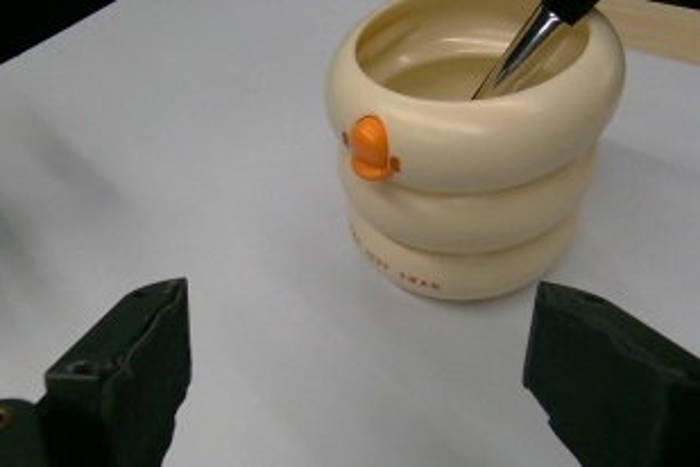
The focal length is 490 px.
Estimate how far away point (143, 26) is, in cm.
46.7
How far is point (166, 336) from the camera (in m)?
0.084
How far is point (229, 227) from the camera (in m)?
0.280
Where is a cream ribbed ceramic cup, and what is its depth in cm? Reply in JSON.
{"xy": [465, 171], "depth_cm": 15.5}
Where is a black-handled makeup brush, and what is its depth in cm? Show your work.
Location: (544, 28)
Edges: (519, 34), (546, 58)
Apparent size = √((546 - 519)² + (58 - 34)²) = 36 px
Physical size ≈ 1.3 cm
Depth = focal length × physical size / apparent size = 490 × 1.3 / 36 = 17.7 cm
